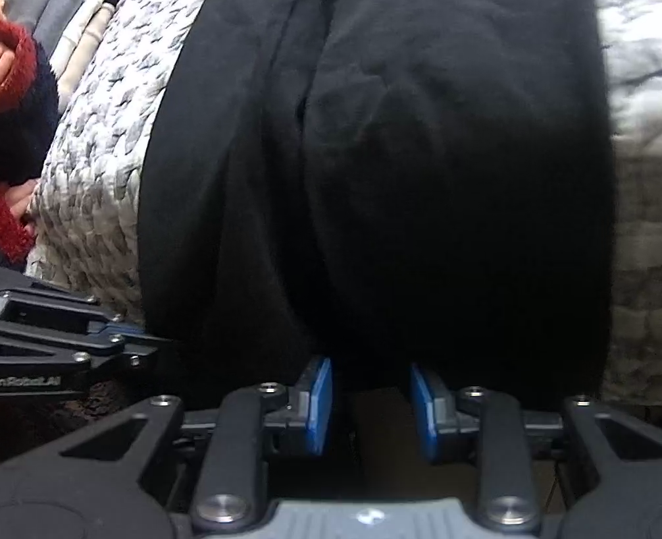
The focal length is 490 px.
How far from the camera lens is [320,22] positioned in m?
0.168

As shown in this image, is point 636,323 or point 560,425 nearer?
point 560,425

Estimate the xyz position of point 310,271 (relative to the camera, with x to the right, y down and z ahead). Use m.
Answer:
(-0.007, 0.001, 0.159)

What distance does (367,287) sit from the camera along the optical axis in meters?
0.148

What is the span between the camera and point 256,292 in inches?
6.55

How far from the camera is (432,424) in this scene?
0.089 metres

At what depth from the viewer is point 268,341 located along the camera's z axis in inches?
6.67

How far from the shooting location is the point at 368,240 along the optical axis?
5.63 inches

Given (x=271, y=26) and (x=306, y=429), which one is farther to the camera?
(x=271, y=26)

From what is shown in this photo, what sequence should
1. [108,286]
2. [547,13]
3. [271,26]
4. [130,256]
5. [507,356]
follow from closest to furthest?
[547,13] → [507,356] → [271,26] → [130,256] → [108,286]

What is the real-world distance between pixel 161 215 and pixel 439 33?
138mm

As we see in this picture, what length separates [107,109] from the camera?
29.2cm

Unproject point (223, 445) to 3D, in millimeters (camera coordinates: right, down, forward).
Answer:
(-18, 28, 74)

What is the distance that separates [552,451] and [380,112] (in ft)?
0.327

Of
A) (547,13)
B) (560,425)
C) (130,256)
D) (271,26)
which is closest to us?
(560,425)

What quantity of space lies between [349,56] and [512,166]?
6.7 centimetres

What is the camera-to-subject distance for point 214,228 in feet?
0.602

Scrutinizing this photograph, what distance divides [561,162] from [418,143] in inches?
1.55

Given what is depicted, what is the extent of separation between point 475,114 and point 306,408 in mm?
81

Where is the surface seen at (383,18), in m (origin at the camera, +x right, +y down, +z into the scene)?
(0.016, -0.081, 0.143)

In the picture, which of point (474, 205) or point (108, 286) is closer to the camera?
point (474, 205)

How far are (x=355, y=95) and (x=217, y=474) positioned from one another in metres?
0.114

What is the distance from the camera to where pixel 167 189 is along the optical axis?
0.204 m
